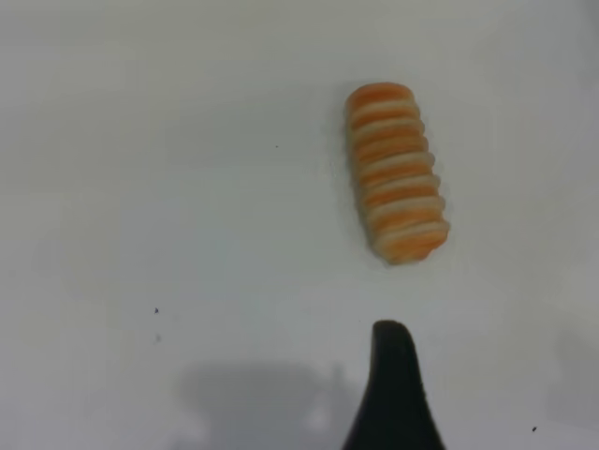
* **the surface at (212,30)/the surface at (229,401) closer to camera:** the surface at (229,401)
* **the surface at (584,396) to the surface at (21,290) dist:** 0.434 metres
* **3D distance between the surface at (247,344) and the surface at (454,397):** 0.160 metres
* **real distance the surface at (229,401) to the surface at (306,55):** 0.296 metres
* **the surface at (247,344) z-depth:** 0.437 metres
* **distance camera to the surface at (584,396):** 0.436 metres
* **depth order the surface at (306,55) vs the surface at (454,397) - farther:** the surface at (306,55)
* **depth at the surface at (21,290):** 0.443 metres
